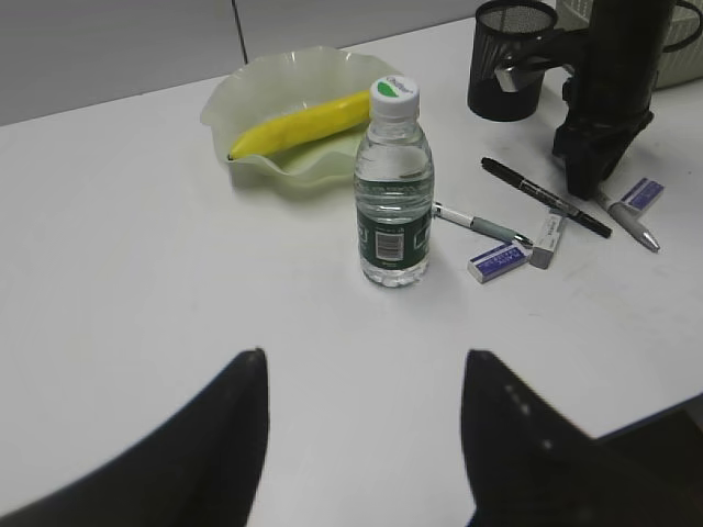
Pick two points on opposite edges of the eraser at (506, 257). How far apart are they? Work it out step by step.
True size ≈ 5.1 cm
Endpoints: (472, 273), (525, 249)
Size in pixels = √((525 - 472)² + (273 - 249)²) = 58 px
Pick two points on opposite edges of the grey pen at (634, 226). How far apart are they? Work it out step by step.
True size ≈ 7.8 cm
Endpoints: (598, 190), (658, 251)
Size in pixels = √((658 - 598)² + (251 - 190)²) = 86 px
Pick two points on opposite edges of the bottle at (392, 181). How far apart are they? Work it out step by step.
True size ≈ 5.5 cm
Endpoints: (355, 181), (433, 181)
Size in pixels = 433 - 355 = 78 px
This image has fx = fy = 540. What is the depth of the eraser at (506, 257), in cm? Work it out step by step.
Distance = focal length × true size / size in pixels = 540 × 5.1 / 58 = 47.5 cm
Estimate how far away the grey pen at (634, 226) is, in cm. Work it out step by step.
Distance = focal length × true size / size in pixels = 540 × 7.8 / 86 = 49.0 cm
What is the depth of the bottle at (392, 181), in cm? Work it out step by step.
Distance = focal length × true size / size in pixels = 540 × 5.5 / 78 = 38.1 cm
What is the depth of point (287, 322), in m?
0.429
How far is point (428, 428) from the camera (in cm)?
36.4
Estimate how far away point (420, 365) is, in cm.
39.7
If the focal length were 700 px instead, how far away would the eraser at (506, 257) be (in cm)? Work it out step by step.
Distance = focal length × true size / size in pixels = 700 × 5.1 / 58 = 61.6 cm
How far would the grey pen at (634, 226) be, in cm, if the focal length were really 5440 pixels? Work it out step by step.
Distance = focal length × true size / size in pixels = 5440 × 7.8 / 86 = 493.4 cm
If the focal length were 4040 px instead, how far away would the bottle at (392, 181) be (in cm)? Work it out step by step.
Distance = focal length × true size / size in pixels = 4040 × 5.5 / 78 = 284.9 cm
